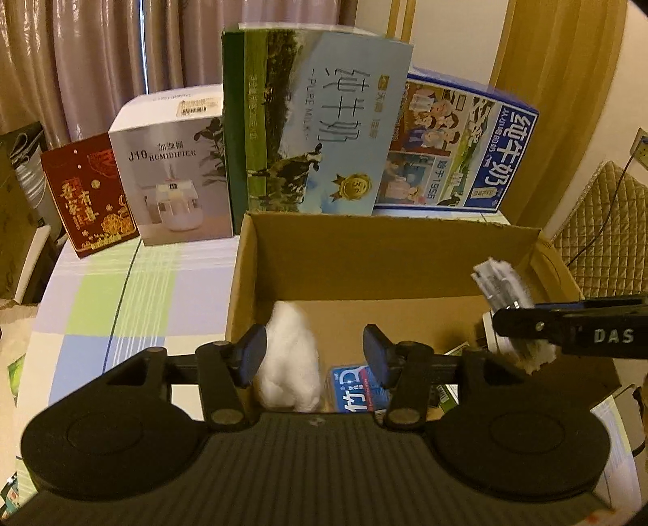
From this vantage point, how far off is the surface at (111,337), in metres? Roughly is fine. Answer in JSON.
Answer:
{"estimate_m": 0.28}
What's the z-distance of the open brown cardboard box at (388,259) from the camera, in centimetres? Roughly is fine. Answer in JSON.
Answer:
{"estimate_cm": 30}
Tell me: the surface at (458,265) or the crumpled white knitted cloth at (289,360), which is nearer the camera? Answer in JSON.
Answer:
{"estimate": "crumpled white knitted cloth at (289,360)"}
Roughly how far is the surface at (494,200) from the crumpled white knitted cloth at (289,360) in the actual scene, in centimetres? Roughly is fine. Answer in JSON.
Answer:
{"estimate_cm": 48}
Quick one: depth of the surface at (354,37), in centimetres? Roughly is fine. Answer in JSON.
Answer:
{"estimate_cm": 24}
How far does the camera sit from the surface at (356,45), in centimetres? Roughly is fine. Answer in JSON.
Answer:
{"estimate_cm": 25}
